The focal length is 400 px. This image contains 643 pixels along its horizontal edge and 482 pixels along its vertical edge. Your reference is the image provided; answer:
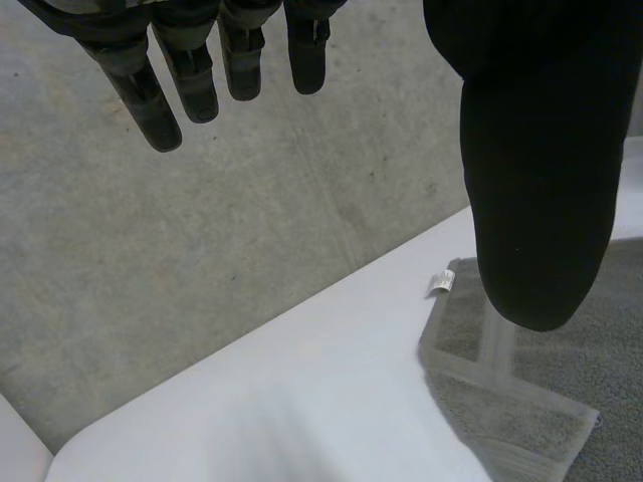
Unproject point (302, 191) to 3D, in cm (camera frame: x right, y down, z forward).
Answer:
(-3.4, -9.2, 68.3)

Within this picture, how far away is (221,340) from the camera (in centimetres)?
66.9

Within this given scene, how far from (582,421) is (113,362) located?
0.61m

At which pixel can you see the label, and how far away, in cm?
(441,282), 57.5 cm

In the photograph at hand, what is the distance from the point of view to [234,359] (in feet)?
2.04

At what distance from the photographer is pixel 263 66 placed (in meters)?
0.62

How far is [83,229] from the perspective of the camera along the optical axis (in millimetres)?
563

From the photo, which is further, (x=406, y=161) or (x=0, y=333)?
(x=406, y=161)

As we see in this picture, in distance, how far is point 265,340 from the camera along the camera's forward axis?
636mm

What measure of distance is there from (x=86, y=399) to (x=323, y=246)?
1.469 feet

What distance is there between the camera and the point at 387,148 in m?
0.73

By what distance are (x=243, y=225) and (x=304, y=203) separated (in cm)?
11.3

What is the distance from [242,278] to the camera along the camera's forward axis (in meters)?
0.67

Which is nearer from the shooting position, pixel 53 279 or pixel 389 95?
pixel 53 279

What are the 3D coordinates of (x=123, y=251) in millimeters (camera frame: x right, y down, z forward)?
(-299, 11, 588)

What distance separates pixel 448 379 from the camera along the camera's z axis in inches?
16.20

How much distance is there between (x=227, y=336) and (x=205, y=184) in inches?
10.20

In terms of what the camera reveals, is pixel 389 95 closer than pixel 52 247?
No
